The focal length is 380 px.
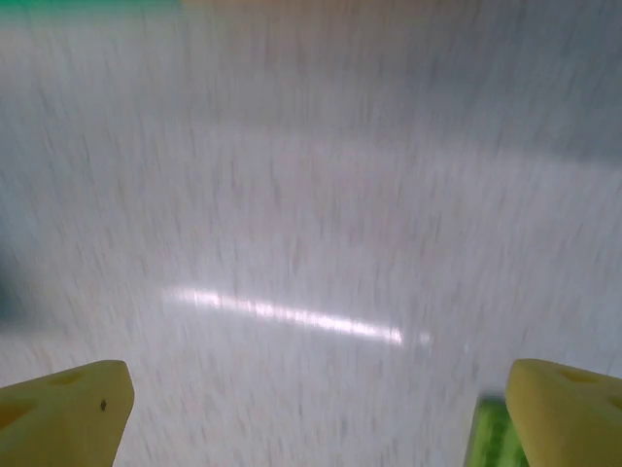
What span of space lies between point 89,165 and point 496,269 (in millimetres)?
209

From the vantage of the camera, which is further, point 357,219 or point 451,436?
point 451,436

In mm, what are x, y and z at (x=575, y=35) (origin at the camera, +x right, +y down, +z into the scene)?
(102, -78, 146)

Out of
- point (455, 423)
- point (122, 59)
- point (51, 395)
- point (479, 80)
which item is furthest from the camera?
point (455, 423)

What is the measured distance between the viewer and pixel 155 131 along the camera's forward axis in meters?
0.18

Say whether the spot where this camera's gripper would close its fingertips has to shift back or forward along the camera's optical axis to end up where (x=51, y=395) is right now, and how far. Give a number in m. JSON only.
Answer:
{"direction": "back", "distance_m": 0.021}

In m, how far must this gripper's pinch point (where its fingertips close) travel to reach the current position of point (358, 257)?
0.10

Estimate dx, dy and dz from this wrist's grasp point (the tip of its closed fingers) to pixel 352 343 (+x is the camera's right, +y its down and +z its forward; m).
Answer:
(0.019, 0.021, 0.104)

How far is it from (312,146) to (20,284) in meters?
0.19

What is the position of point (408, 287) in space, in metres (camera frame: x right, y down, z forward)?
(0.047, 0.024, 0.184)

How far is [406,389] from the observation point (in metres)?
0.20

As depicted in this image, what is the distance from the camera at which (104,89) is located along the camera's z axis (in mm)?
184

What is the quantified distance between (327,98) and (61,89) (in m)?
0.13

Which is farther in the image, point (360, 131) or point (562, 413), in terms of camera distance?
point (360, 131)

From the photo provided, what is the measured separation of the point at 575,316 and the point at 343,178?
0.12m

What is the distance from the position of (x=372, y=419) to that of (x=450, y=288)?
86 millimetres

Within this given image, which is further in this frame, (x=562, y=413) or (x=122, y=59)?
(x=122, y=59)

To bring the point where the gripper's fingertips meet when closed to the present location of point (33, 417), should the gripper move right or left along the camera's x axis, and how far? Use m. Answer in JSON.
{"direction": "left", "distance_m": 0.049}

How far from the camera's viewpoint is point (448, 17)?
15.2cm

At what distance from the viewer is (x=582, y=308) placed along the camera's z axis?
6.79 inches

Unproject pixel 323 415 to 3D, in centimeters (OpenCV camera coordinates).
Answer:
(0.6, 10.0, 21.2)

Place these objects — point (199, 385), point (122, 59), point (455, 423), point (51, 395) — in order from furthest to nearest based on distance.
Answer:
1. point (199, 385)
2. point (455, 423)
3. point (122, 59)
4. point (51, 395)

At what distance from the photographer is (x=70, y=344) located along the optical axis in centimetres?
23.0

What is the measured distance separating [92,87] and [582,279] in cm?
24.8

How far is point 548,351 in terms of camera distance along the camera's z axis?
18.0cm

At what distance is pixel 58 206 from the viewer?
20.6 cm

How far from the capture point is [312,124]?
17.2 centimetres
